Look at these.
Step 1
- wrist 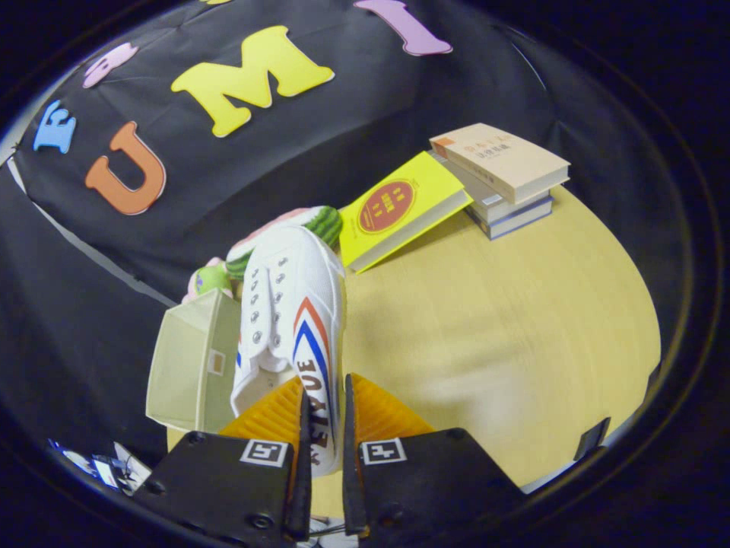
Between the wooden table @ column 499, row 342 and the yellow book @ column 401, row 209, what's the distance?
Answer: My estimate is 302 mm.
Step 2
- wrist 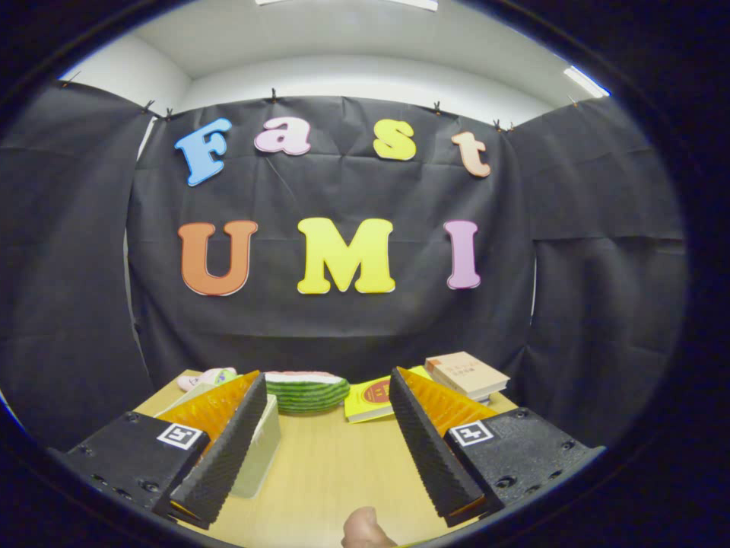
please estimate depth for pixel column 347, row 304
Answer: It's about 915 mm away.
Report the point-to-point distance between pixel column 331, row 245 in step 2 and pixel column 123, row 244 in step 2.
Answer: Just about 921 mm.
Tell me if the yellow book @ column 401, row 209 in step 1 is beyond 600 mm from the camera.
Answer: no
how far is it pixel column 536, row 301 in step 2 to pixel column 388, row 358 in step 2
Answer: Around 864 mm.
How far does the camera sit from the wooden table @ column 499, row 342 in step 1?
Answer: Close to 308 mm.
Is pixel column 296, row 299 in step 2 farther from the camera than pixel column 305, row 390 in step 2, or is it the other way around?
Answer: Pixel column 296, row 299 in step 2, by depth.
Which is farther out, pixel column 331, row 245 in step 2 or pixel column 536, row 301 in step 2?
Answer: Pixel column 536, row 301 in step 2 is the farther one.
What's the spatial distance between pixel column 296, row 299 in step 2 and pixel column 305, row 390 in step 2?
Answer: approx 409 mm
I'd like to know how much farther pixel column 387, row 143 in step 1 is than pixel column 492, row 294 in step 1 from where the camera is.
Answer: Around 248 mm deeper.
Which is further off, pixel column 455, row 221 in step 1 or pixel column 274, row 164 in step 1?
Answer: It's pixel column 274, row 164 in step 1.
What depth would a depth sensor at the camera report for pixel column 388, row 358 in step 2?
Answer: Its depth is about 929 mm.
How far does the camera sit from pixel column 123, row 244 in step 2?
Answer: I'd estimate 680 mm.
